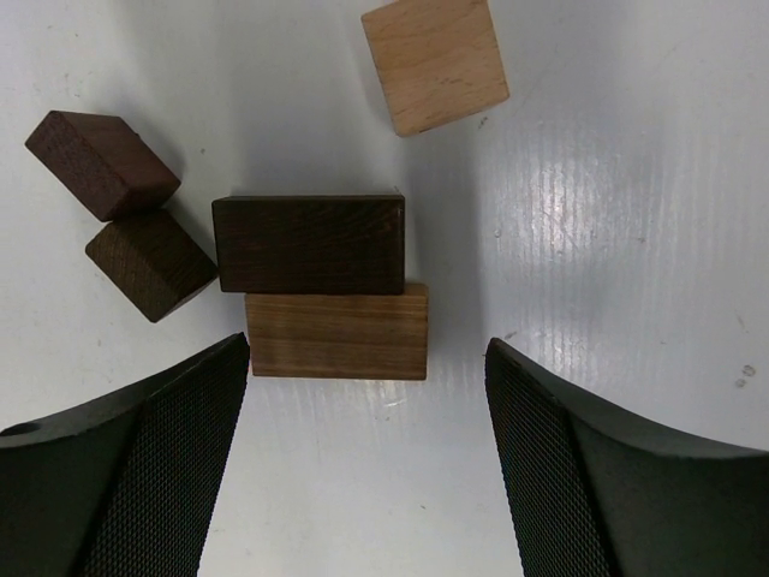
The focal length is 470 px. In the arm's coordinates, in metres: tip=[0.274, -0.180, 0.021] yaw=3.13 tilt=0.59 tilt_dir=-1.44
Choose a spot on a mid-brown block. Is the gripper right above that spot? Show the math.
Mid-brown block: at (337, 334)
Where the gripper would land: (365, 344)
Offset right in the image: about -0.009 m
Offset up in the image: about 0.003 m
Image right, in the arm's axes = (cos(yaw), sin(yaw)) = (cos(3.13), sin(3.13)) = (-1.000, 0.012)
Image up, in the arm's axes = (-sin(yaw), cos(yaw)) = (-0.012, -1.000)
Move = offset right * image right + offset up * image up = -0.009 * (-1.000, 0.012) + 0.003 * (-0.012, -1.000) = (0.009, -0.003) m
Target = tip + move = (0.274, -0.180) + (0.009, -0.003) = (0.283, -0.183) m
Distance to move = sqrt(0.009^2 + (-0.003)^2) = 0.009 m
Lined up (within 0.02 m)? 0.009 < 0.02, so yes
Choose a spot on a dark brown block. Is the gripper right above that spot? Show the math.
Dark brown block: at (308, 244)
Where the gripper would land: (365, 344)
Offset right in the image: about -0.017 m
Offset up in the image: about 0.032 m
Image right, in the arm's axes = (cos(yaw), sin(yaw)) = (cos(3.13), sin(3.13)) = (-1.000, 0.012)
Image up, in the arm's axes = (-sin(yaw), cos(yaw)) = (-0.012, -1.000)
Move = offset right * image right + offset up * image up = -0.017 * (-1.000, 0.012) + 0.032 * (-0.012, -1.000) = (0.017, -0.032) m
Target = tip + move = (0.274, -0.180) + (0.017, -0.032) = (0.291, -0.212) m
Distance to move = sqrt(0.017^2 + (-0.032)^2) = 0.036 m
Lined up (within 0.02 m)? 0.036 >= 0.02, so no
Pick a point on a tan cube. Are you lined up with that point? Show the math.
Tan cube: at (435, 61)
Where the gripper would land: (365, 344)
Offset right in the image: about 0.019 m
Offset up in the image: about 0.080 m
Image right, in the arm's axes = (cos(yaw), sin(yaw)) = (cos(3.13), sin(3.13)) = (-1.000, 0.012)
Image up, in the arm's axes = (-sin(yaw), cos(yaw)) = (-0.012, -1.000)
Move = offset right * image right + offset up * image up = 0.019 * (-1.000, 0.012) + 0.080 * (-0.012, -1.000) = (-0.020, -0.080) m
Target = tip + move = (0.274, -0.180) + (-0.020, -0.080) = (0.254, -0.260) m
Distance to move = sqrt((-0.020)^2 + (-0.080)^2) = 0.082 m
Lined up (within 0.02 m)? 0.082 >= 0.02, so no
